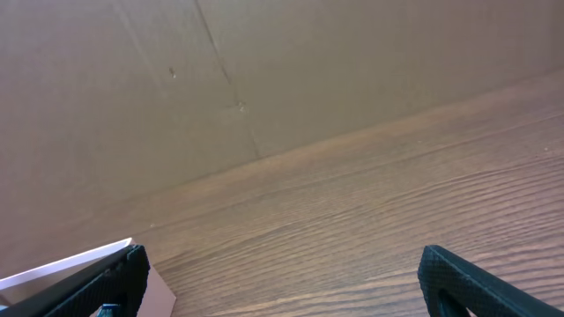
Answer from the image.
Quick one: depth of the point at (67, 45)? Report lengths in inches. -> 21.3 in
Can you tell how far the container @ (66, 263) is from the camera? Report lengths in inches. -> 12.9 in
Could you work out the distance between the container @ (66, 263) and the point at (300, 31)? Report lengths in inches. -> 19.7 in
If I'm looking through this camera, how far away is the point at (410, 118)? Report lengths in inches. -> 23.2 in
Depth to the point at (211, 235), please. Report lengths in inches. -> 17.9 in
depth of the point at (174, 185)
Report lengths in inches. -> 26.6 in
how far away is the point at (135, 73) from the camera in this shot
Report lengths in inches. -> 22.2 in
